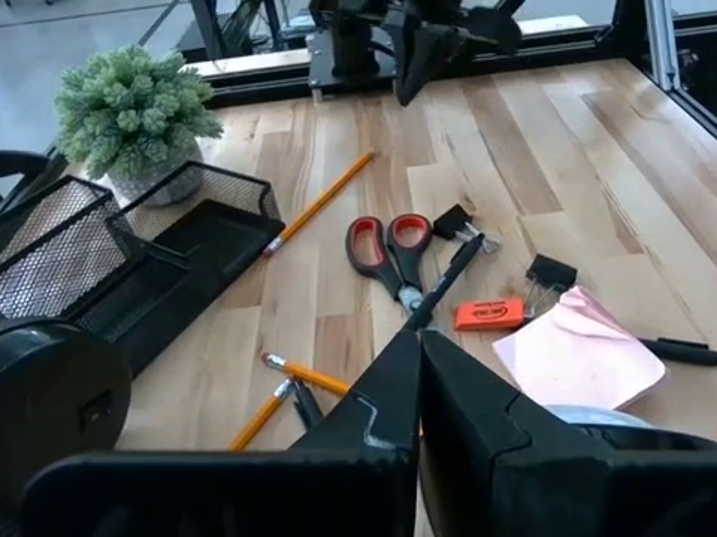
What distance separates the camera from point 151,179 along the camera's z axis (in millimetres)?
459

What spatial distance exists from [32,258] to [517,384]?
13.18 inches

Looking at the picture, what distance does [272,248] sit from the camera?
43.1 centimetres

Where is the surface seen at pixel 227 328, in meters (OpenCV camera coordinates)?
(-0.100, 0.047, 0.376)

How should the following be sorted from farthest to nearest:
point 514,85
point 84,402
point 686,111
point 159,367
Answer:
1. point 514,85
2. point 686,111
3. point 159,367
4. point 84,402

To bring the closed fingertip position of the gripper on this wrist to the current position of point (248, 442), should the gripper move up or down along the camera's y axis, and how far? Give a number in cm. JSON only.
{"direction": "down", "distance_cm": 9.0}

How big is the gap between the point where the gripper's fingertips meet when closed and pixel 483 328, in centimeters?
24.5

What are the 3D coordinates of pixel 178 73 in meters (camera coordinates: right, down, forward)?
(-0.170, -0.185, 0.468)

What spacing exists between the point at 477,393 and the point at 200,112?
0.468 meters

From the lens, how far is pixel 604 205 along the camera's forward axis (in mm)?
421

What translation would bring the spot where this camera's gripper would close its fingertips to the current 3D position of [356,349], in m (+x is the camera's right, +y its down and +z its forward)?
(-0.017, 0.038, 0.238)

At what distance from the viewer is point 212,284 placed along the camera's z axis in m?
0.392

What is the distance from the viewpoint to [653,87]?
21.87 inches

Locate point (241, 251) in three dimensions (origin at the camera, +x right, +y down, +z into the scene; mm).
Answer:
(-102, -15, 431)

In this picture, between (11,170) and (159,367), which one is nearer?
(159,367)

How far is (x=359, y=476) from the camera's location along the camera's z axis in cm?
3.4

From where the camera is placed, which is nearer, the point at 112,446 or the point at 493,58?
the point at 112,446

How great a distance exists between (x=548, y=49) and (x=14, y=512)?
70.2cm

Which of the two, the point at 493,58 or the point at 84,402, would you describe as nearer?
the point at 84,402

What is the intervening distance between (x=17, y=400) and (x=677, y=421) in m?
0.354

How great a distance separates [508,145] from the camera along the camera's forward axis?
50.8 cm

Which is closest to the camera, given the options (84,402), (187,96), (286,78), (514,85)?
(84,402)

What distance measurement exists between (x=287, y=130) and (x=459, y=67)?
24.2cm

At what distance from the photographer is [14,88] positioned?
3.166m

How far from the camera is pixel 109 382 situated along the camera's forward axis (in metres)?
0.282

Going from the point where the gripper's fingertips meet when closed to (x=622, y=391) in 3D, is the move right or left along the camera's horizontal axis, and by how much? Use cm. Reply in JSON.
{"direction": "right", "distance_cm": 13.8}

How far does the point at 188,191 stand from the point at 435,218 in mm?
249
